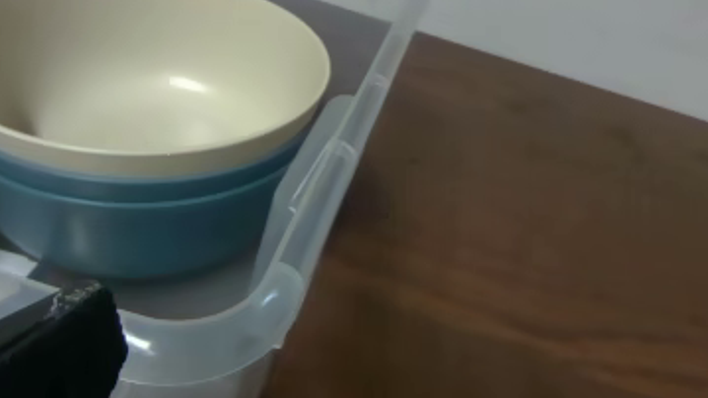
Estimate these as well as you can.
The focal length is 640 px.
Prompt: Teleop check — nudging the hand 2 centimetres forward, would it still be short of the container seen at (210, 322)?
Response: Yes.

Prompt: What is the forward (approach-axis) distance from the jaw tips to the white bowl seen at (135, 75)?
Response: 26.5 centimetres.

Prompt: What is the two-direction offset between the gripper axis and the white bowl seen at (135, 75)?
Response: Left 16.2 centimetres, down 6.2 centimetres.

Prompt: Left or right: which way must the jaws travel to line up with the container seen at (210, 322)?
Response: Left.

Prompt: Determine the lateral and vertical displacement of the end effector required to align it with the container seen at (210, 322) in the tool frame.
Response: Left 4.3 centimetres, down 2.4 centimetres.

